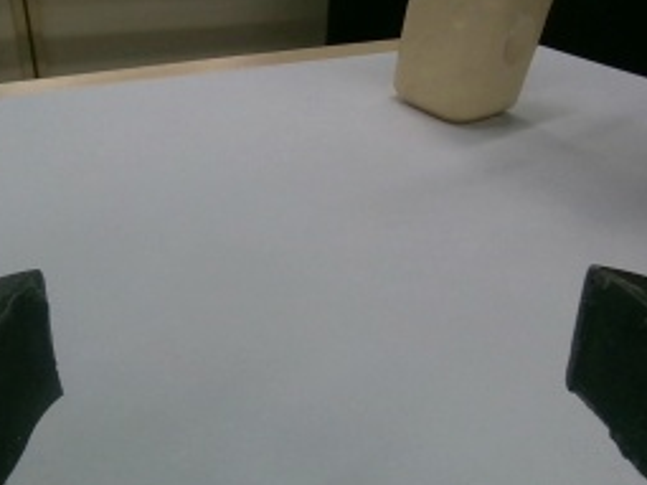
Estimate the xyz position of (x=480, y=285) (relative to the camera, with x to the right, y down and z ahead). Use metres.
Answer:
(0.072, 0.020, 0.268)

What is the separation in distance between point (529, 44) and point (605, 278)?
0.390 meters

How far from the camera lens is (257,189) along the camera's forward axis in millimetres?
316

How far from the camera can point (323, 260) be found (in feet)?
0.879

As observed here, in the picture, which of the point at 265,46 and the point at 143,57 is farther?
the point at 265,46

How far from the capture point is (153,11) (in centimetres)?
148.6

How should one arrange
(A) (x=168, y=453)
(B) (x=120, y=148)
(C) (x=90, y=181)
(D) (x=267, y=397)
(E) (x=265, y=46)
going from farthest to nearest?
(E) (x=265, y=46) > (B) (x=120, y=148) > (C) (x=90, y=181) > (D) (x=267, y=397) > (A) (x=168, y=453)

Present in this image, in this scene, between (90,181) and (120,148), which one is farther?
(120,148)

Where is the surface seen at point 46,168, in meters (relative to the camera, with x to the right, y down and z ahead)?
(-0.161, -0.043, 0.305)

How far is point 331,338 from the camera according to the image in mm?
223

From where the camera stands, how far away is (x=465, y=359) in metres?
0.225

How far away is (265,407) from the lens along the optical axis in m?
0.190

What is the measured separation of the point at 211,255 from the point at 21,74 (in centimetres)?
138.6

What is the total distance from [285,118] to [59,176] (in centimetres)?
17.3

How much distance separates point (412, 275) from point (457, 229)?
0.180 ft

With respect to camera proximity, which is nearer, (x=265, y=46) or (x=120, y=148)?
(x=120, y=148)

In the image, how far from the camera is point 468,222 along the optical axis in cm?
31.6

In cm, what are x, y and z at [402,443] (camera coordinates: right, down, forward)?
(2.6, 6.7, 18.7)

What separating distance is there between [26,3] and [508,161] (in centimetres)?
133.9

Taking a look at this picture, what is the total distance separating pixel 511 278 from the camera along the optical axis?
277 millimetres

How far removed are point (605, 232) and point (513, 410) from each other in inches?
6.38

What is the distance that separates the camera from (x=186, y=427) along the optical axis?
0.583ft

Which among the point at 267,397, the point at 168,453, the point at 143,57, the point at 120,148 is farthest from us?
the point at 143,57
